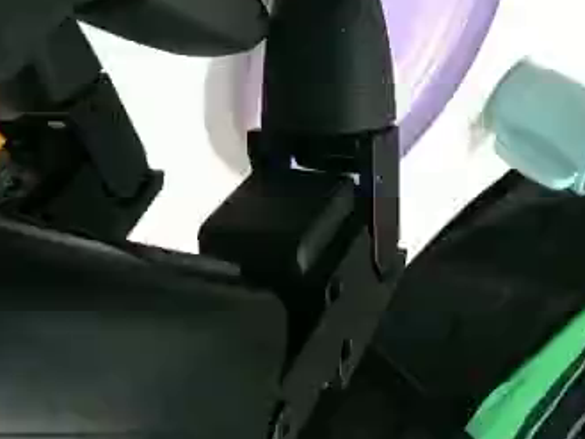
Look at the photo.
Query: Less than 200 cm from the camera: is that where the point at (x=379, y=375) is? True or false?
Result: True.
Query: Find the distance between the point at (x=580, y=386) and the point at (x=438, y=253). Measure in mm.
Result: 592 mm.
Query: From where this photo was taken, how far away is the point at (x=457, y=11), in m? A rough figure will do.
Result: 0.40 m.
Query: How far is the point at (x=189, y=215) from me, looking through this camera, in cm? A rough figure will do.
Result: 35 cm.
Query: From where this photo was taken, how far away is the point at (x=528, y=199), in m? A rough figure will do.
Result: 1.05 m.
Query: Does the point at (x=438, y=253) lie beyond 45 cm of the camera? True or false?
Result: True.
